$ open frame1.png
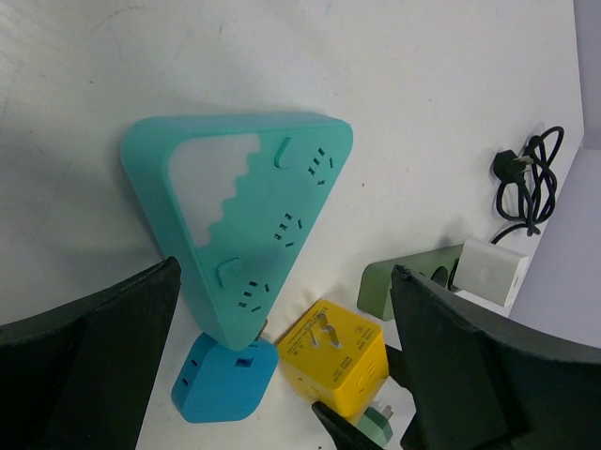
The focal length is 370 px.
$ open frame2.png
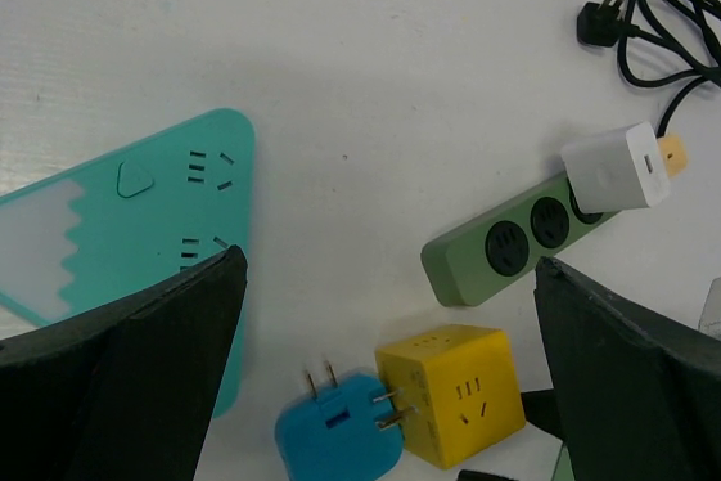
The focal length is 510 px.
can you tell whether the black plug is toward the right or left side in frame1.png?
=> right
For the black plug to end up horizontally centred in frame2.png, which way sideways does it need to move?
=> left
